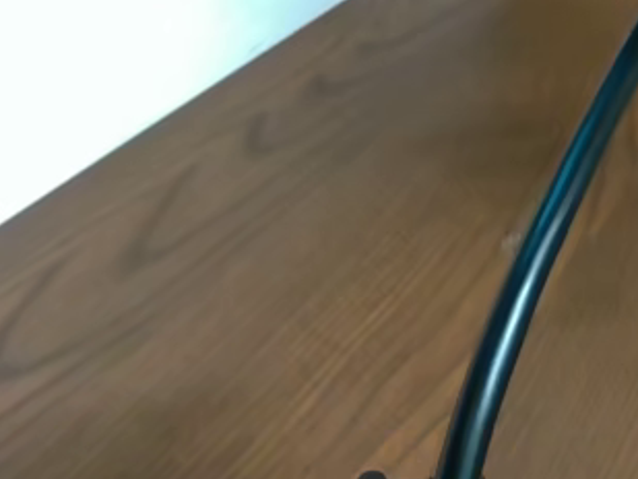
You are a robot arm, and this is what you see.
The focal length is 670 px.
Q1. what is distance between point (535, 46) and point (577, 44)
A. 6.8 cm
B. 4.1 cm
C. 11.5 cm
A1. B

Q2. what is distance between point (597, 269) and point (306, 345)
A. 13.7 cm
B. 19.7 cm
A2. B

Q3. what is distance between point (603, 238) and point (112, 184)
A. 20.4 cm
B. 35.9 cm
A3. B

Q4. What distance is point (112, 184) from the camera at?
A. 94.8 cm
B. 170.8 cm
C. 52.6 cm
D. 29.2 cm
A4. C

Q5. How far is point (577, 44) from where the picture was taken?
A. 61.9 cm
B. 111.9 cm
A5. A

